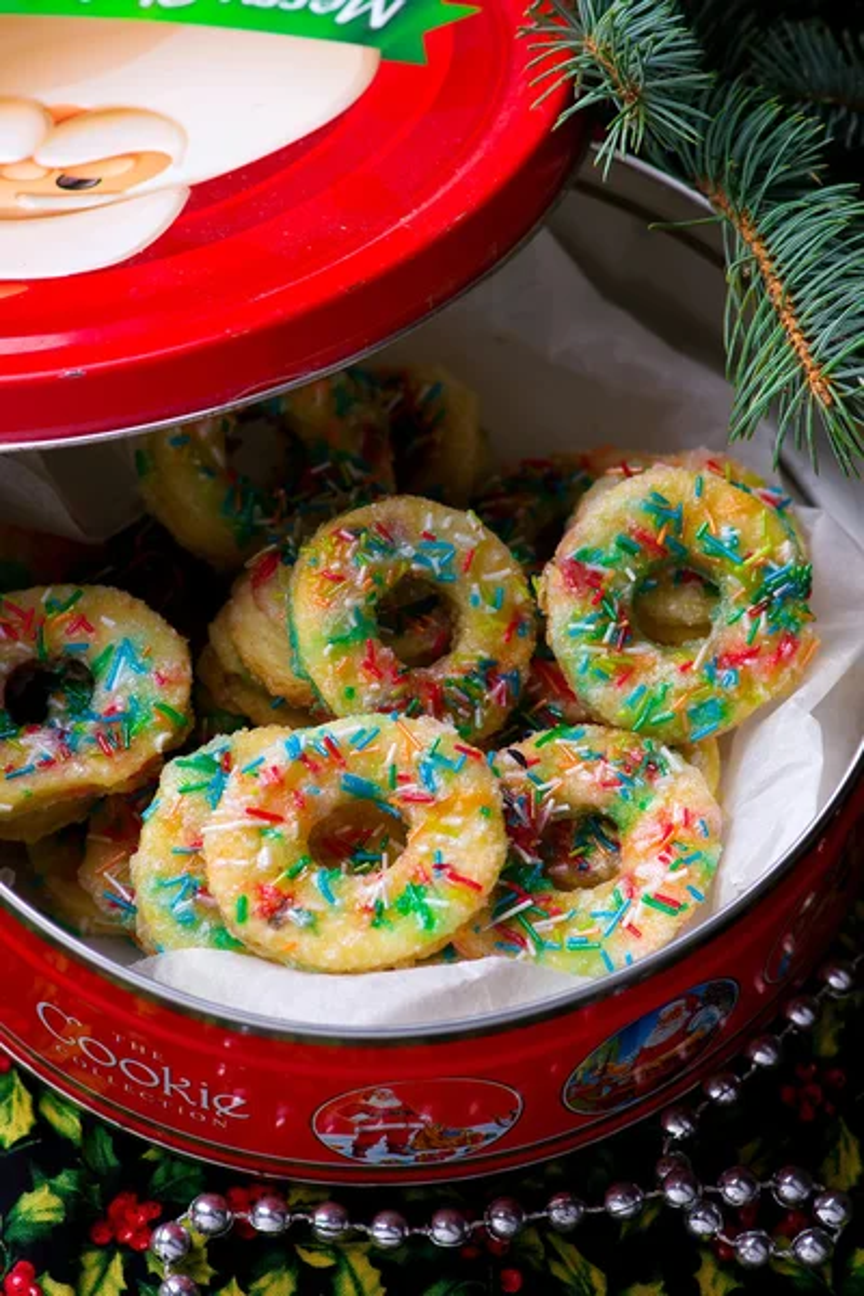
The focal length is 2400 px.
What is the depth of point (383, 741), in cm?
49.9
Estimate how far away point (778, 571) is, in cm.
52.9
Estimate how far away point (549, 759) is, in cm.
51.7
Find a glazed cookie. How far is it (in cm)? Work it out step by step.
Position in the image: (355, 897)
Opposite edges: (212, 888), (497, 800)
Apparent size = √((497 - 212)² + (888 - 800)²) = 298 px
Actual size ≈ 6.1 cm
Distance = focal length × actual size / apparent size = 2400 × 6.1 / 298 = 49.1 cm
